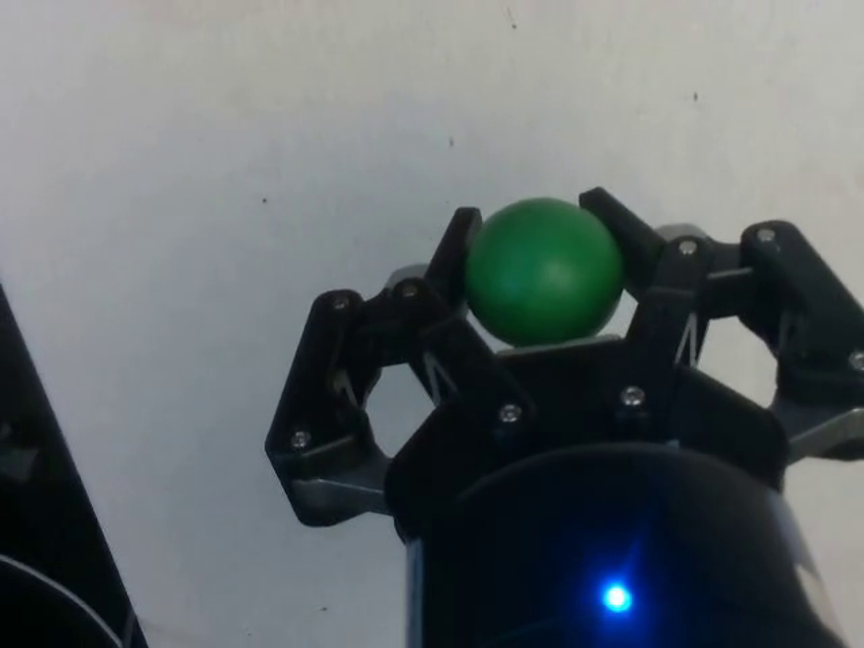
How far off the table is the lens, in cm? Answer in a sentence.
The camera is 43.9 centimeters above the table.

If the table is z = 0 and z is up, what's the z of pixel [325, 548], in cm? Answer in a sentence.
Pixel [325, 548] is 0.0 centimeters above the table.

